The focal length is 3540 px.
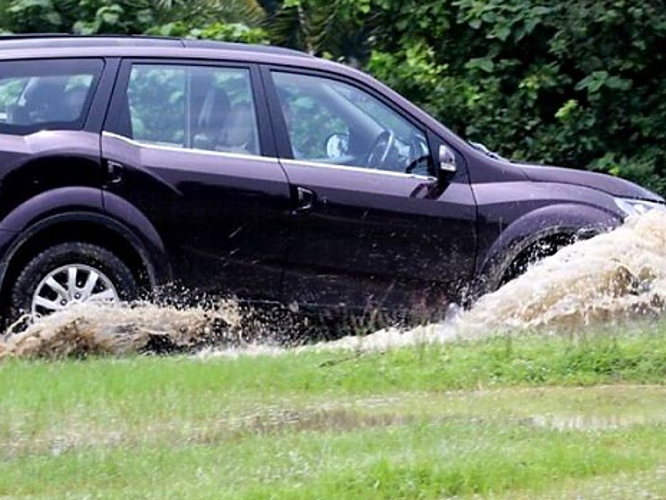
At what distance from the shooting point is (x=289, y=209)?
67.7 feet

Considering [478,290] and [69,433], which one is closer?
[69,433]

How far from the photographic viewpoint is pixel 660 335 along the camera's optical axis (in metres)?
19.3

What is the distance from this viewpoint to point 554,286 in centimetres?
2074

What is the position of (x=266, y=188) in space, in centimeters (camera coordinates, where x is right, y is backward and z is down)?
(-39, -2061, -35)

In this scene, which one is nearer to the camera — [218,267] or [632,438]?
[632,438]

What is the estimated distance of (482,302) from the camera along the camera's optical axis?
21.1m

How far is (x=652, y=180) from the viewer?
101ft

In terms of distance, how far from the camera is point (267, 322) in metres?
20.9

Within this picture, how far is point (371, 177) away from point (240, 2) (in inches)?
1038

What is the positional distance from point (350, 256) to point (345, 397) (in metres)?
3.70

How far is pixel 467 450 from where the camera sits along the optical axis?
14.3m

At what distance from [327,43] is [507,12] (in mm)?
12904

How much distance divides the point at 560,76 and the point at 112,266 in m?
12.4

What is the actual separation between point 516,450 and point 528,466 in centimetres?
54

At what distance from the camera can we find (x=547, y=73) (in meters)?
31.8

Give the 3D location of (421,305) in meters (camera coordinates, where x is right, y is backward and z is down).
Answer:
(0.53, -21.15, 0.33)

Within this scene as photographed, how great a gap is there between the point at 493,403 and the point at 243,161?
173 inches

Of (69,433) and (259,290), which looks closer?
(69,433)

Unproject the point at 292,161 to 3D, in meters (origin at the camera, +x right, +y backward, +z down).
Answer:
(-0.24, -20.92, -0.52)

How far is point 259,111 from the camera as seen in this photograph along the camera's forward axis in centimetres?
2108
